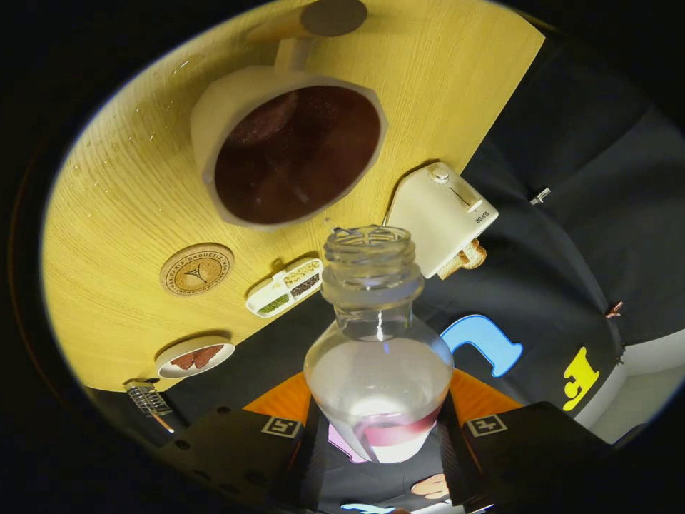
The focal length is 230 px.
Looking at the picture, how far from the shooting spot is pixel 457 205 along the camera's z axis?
31.9cm

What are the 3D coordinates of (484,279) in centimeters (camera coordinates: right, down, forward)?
(46.1, 8.3, 66.4)

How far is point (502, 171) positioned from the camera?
819 millimetres

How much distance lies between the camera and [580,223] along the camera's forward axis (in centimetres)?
65.8

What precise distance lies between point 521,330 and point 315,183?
83.9 cm

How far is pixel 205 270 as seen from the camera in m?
0.235

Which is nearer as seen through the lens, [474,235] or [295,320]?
[474,235]

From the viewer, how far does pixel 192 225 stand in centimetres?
18.8

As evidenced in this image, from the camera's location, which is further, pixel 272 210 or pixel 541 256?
pixel 541 256

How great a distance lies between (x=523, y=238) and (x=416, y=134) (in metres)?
0.744

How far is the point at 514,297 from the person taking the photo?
2.071ft

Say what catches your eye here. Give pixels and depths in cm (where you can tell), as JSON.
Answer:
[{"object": "white toaster", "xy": [442, 214], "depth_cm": 32.8}, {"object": "round cork coaster", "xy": [197, 268], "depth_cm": 22.3}, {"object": "clear uncapped bottle", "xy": [377, 343]}, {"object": "metal grater", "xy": [148, 398]}, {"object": "yellow wooden table", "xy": [115, 207]}, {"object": "white cup", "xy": [290, 146]}]

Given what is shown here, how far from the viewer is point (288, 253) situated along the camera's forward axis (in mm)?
345

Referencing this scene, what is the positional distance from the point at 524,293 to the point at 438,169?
2.105ft

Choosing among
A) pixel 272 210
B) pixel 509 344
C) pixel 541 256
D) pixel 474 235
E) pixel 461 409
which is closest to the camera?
pixel 461 409

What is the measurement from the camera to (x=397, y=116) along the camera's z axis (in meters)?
0.231

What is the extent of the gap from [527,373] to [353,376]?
86.5 cm

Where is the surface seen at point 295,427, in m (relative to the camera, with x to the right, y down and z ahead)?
(-0.022, 0.071, 0.063)
